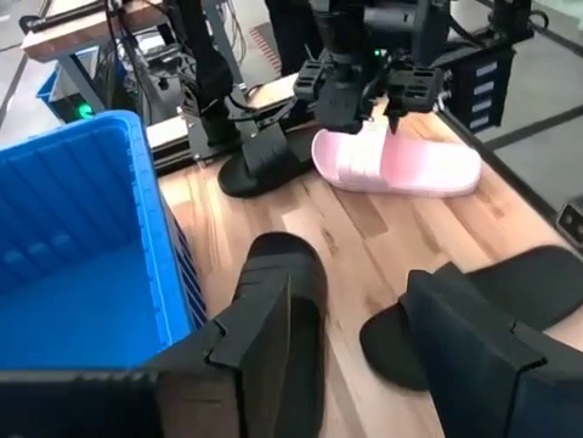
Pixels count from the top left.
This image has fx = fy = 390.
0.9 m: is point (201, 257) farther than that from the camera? no
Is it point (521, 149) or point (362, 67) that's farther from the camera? point (521, 149)
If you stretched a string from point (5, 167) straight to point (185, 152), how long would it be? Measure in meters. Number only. 0.308
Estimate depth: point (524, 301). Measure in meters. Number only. 0.396
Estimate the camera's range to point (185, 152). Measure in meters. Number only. 0.755
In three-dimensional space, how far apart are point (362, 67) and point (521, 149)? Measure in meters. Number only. 1.629
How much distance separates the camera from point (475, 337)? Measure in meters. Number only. 0.067
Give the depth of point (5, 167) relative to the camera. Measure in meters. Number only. 0.488
